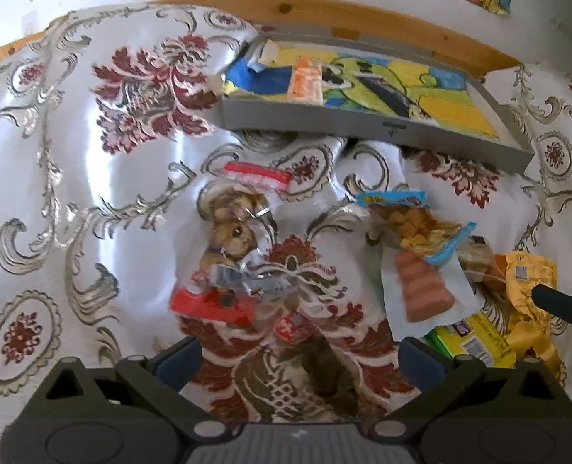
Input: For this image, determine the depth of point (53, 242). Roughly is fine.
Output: roughly 19 centimeters
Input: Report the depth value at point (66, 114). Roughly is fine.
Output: roughly 23 centimeters
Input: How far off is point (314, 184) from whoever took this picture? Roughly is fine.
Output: roughly 25 centimeters
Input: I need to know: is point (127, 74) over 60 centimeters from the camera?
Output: no
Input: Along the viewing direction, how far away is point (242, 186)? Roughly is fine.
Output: roughly 25 centimeters
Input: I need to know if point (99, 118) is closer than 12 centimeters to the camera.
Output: no
